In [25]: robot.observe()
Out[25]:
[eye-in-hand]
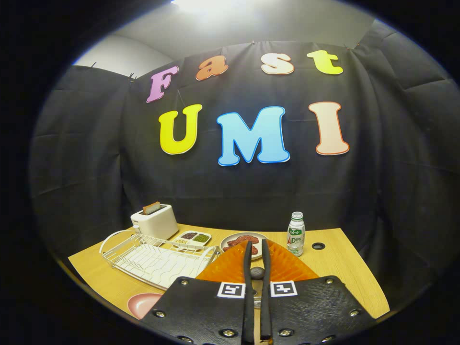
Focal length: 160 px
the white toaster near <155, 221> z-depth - 627 mm
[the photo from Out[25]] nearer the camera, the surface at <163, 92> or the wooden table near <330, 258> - the wooden table near <330, 258>
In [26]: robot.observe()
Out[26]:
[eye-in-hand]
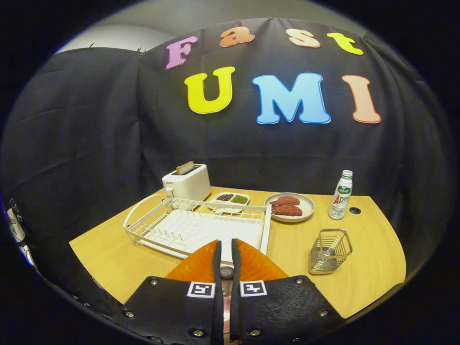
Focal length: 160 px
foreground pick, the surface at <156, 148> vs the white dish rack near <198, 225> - the white dish rack near <198, 225>
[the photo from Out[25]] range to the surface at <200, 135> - 813 mm
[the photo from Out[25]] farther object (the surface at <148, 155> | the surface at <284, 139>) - the surface at <148, 155>
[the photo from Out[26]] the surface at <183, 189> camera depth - 593 mm
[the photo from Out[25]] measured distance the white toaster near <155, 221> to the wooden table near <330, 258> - 731 mm
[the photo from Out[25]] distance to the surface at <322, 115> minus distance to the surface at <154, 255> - 95 mm
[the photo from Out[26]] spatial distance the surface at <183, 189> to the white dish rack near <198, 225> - 174 mm
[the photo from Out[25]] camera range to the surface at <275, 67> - 655 mm
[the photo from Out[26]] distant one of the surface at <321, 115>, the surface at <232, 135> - the surface at <232, 135>
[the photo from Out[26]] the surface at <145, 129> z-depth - 982 mm
